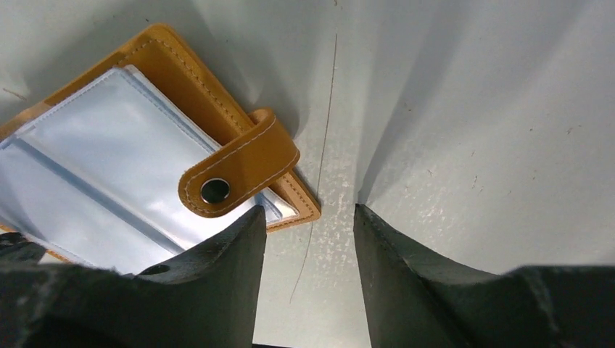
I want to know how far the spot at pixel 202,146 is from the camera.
about 12.0 cm
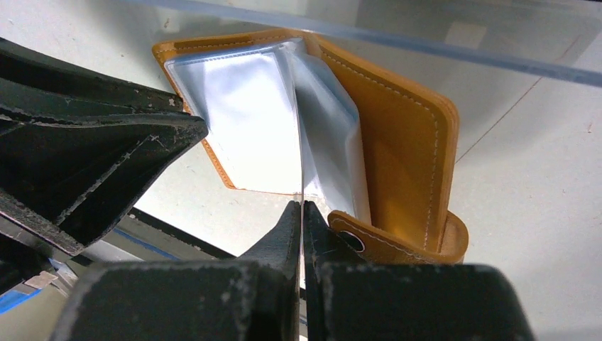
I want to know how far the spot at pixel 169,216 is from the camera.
about 29.3 cm
